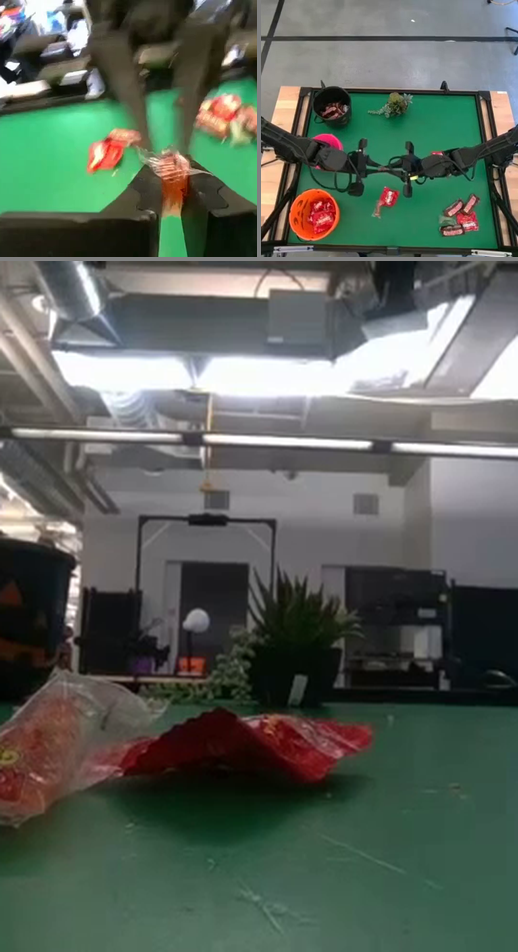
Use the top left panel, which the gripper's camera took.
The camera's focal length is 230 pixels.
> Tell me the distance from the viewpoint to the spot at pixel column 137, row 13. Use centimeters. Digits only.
15.0
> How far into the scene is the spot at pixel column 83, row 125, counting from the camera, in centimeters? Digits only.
57.3
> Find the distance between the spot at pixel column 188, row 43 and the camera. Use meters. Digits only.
0.140
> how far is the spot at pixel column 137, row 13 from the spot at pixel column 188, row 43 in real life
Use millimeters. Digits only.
39
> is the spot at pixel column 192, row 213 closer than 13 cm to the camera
Yes
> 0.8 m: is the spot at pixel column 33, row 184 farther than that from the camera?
No
